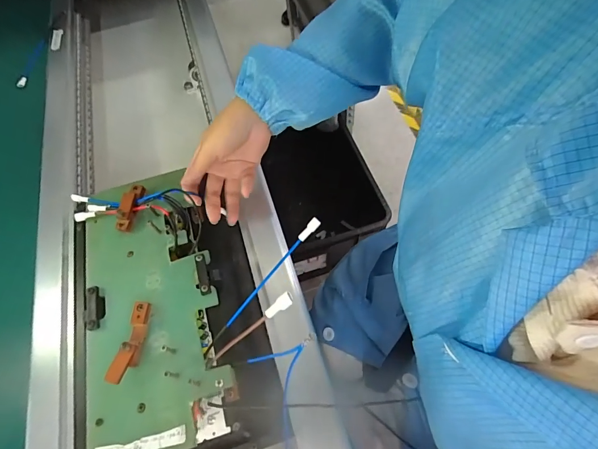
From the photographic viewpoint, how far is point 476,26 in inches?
9.23

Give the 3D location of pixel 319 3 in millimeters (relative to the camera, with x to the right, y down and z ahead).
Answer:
(67, -725, 1135)

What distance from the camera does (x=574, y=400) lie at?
0.562ft

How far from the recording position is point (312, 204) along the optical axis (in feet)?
4.214

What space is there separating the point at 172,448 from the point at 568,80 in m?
0.390

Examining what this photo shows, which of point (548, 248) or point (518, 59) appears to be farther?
point (518, 59)

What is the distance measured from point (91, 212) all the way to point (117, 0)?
56.6 cm

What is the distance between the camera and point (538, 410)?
187 millimetres

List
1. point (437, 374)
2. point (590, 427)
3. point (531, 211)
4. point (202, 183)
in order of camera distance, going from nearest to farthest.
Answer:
point (590, 427), point (531, 211), point (437, 374), point (202, 183)

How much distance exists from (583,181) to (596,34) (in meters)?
0.081

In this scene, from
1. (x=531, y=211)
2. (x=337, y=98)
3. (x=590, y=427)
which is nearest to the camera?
(x=590, y=427)

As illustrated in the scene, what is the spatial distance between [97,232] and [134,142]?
0.440 meters

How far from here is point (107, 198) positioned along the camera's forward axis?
418mm

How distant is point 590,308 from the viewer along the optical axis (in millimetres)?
178

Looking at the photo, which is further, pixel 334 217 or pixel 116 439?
pixel 334 217

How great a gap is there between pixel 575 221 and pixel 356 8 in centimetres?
29.4

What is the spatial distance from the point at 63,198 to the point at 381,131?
1.114 meters

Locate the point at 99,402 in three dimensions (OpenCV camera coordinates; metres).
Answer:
(-0.182, 0.162, 0.316)

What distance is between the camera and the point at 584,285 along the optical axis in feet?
0.571

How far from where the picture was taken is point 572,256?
0.554ft

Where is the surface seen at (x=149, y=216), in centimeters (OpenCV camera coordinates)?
(-17.6, -0.9, 40.9)

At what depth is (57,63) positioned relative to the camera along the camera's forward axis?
0.601 metres

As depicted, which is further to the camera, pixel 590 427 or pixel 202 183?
pixel 202 183
